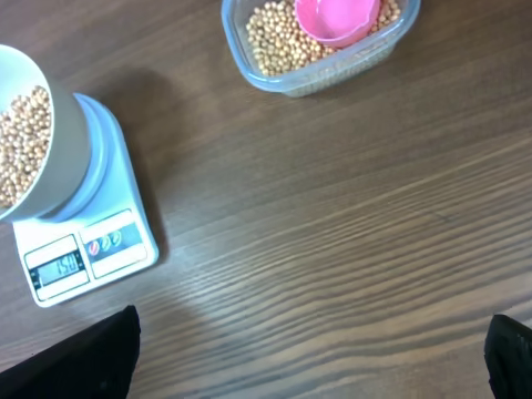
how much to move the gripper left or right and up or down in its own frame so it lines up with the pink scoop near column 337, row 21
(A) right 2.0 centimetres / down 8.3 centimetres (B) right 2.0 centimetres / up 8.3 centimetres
B
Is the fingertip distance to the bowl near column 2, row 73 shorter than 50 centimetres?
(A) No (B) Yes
B
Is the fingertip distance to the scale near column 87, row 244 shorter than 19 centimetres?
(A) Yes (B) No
B
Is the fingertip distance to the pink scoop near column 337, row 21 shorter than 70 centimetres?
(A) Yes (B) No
A
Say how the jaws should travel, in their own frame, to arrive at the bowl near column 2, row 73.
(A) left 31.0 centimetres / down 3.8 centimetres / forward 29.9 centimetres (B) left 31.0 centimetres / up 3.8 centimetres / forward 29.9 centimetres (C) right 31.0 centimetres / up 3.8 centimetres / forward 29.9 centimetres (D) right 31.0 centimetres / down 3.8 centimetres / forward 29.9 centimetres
B
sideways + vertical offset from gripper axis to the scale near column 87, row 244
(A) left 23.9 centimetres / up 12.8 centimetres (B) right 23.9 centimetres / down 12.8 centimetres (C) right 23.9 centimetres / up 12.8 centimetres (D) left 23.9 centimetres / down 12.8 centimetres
D
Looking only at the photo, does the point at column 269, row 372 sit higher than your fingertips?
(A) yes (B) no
B
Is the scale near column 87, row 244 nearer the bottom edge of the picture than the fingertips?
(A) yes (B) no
B
